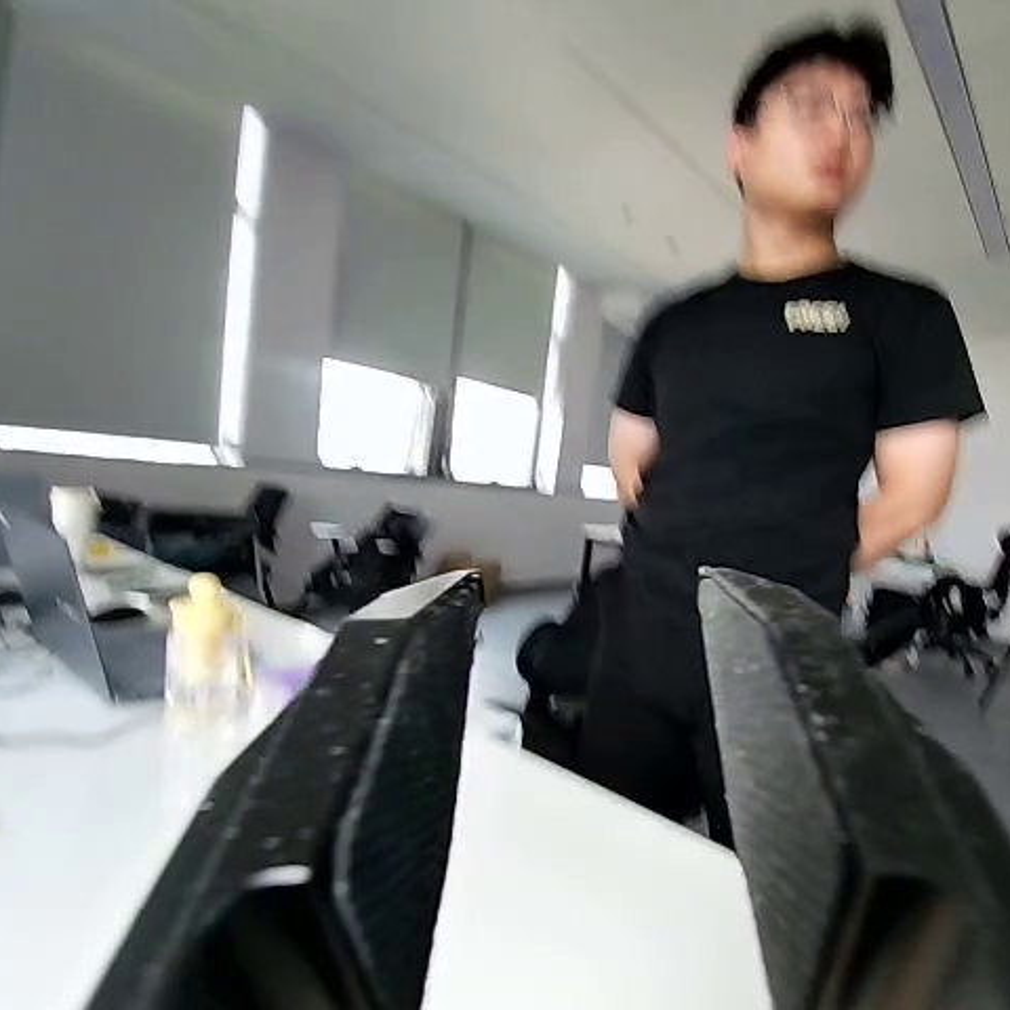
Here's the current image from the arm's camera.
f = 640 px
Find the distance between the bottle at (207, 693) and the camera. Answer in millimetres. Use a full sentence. The distance between the lens and the bottle at (207, 693) is 787 millimetres.
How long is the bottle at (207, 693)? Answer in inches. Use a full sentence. Along its longest axis, the bottle at (207, 693) measures 7.2 inches.
